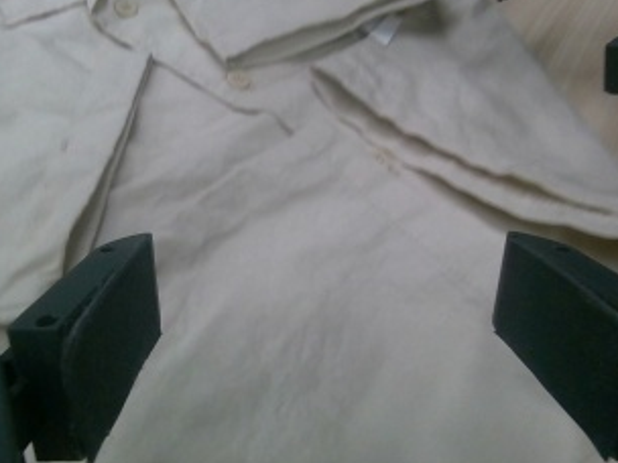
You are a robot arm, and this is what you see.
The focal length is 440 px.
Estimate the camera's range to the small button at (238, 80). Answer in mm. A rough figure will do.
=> 200 millimeters
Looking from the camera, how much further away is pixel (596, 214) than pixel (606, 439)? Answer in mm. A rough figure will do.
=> 108 millimeters
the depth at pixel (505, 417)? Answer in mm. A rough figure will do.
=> 129 millimeters
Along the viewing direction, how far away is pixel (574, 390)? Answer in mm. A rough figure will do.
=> 74 millimeters
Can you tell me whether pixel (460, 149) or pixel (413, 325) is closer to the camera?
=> pixel (413, 325)
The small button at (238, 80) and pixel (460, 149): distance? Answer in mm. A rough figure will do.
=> 103 millimeters
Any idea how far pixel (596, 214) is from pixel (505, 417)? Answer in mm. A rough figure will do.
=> 94 millimeters
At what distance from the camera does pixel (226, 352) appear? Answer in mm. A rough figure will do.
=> 125 millimeters
